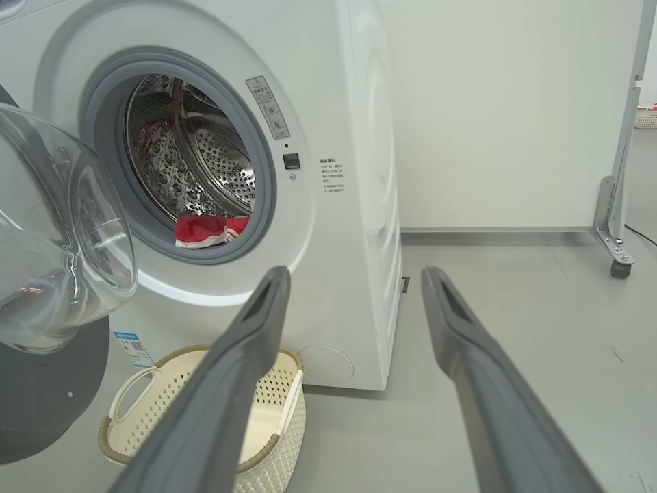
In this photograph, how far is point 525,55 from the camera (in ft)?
2.579

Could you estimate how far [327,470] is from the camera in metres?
0.488

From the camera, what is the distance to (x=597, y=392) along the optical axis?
52.5 centimetres

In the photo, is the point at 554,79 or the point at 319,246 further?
the point at 554,79

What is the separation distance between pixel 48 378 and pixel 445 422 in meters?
0.536

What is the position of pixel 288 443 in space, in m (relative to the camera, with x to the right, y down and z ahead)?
(-0.058, 0.279, 0.457)

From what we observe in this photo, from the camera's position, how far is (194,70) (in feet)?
1.432

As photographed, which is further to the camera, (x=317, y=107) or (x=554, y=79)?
(x=554, y=79)

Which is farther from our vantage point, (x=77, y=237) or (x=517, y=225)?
(x=517, y=225)

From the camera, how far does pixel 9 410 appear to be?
0.265 meters

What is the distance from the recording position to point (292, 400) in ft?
1.502

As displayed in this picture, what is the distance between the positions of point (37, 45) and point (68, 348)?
0.386 meters

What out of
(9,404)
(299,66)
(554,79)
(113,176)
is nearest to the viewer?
(9,404)

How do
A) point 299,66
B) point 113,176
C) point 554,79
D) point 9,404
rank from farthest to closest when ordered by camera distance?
point 554,79 → point 113,176 → point 299,66 → point 9,404

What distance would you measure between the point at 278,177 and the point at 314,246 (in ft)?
0.356

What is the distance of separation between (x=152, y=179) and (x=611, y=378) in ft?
2.954

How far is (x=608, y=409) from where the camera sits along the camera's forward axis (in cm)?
49.5

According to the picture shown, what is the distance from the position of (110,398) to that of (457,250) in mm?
997

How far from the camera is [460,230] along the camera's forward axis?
1.016 metres

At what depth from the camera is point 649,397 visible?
0.497 metres

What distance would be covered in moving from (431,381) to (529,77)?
742mm

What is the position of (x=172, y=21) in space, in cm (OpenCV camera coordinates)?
(-18.2, -26.2, 41.2)

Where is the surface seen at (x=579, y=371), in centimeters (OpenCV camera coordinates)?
(45.9, 22.8, 57.2)
